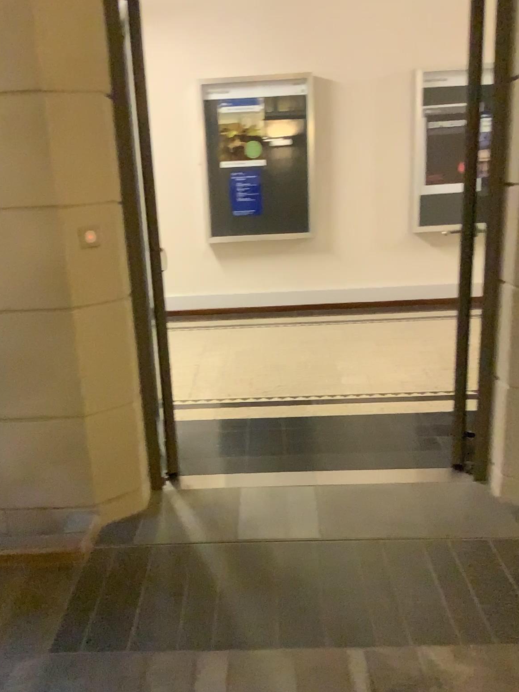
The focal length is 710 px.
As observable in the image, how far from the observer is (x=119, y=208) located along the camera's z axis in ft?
9.26

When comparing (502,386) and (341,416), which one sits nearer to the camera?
(502,386)

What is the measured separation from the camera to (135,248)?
3.05 m

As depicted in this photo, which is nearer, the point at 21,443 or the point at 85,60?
the point at 85,60

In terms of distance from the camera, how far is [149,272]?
310 cm

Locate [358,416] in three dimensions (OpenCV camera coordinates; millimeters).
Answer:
(569, 410, 4125)

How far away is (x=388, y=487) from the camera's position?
322 cm

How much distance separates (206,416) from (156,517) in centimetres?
123

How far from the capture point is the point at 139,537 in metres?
2.85

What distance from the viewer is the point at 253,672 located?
2069 millimetres

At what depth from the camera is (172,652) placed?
7.10 ft

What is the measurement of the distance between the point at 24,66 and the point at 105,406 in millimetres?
1304

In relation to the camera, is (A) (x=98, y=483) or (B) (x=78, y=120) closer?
(B) (x=78, y=120)

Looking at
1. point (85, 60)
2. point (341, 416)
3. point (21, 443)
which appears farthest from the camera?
point (341, 416)

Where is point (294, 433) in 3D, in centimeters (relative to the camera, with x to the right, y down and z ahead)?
(19, 48, 393)

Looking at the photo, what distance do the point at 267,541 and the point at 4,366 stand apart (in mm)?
1248

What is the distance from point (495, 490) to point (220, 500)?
1.20 m

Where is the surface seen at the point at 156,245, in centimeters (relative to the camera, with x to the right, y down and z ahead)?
(-45, -44, 314)

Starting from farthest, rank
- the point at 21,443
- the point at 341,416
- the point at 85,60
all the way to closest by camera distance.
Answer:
the point at 341,416 > the point at 21,443 > the point at 85,60

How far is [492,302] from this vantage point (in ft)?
9.93

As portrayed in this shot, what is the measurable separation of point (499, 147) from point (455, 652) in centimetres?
187

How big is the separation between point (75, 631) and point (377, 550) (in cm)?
114

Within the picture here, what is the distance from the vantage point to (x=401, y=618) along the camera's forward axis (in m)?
2.29
